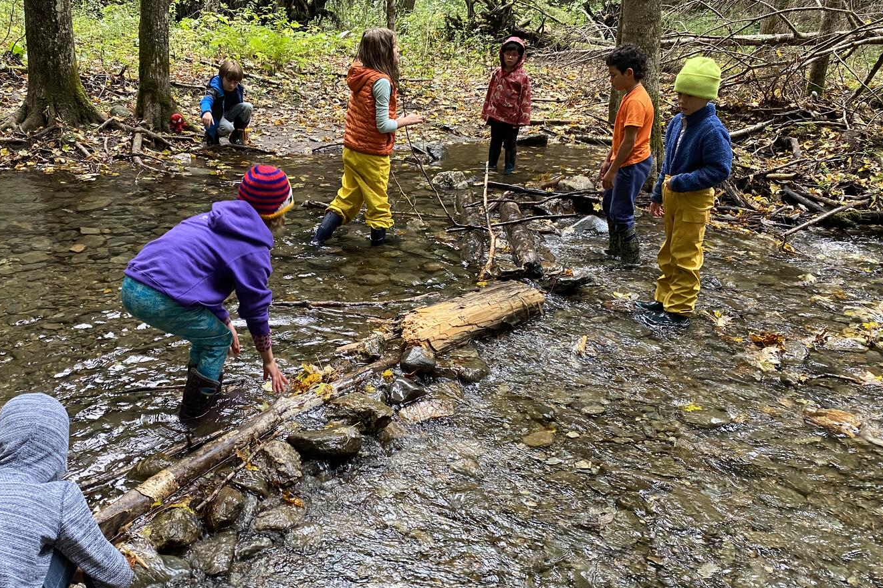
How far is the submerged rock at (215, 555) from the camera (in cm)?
273.6
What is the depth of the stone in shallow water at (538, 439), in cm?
359.2
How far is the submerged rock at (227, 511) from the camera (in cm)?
291.8
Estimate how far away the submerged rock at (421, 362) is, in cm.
417.6
